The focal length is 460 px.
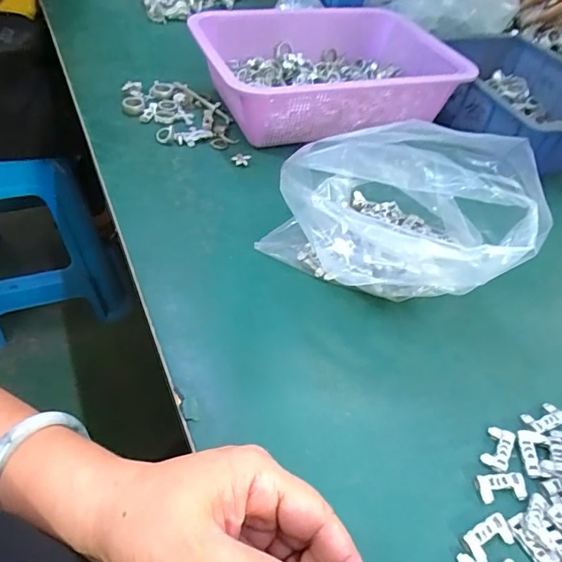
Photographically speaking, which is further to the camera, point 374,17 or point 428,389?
point 374,17

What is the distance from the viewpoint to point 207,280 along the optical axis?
392 mm

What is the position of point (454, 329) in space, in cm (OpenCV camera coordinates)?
(14.2, 4.0, 38.4)

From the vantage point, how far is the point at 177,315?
0.360 m

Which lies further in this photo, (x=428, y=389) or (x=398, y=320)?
(x=398, y=320)

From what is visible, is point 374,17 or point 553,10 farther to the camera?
point 553,10

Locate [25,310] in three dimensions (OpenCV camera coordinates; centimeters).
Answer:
(-62.4, 7.2, 110.8)

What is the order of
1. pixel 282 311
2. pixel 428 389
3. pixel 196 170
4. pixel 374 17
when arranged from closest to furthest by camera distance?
pixel 428 389
pixel 282 311
pixel 196 170
pixel 374 17

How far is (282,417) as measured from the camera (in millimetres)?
307

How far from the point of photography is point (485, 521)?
10.68 inches

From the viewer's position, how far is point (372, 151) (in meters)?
0.384

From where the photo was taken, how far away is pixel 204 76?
2.183 ft

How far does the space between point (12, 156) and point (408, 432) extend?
3.165 ft

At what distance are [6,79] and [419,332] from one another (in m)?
0.783

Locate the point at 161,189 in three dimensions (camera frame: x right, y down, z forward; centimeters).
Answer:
(-12.1, -9.2, 47.2)

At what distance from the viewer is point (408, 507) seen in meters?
0.277

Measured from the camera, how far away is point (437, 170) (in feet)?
1.220

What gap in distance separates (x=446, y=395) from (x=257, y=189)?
0.277 metres

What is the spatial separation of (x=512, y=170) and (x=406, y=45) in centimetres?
43.0

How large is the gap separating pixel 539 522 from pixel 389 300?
0.186 metres

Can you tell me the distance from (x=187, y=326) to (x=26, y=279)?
0.889 meters

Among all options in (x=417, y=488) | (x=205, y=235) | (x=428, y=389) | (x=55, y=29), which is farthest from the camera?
(x=55, y=29)

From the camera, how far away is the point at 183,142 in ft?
1.752
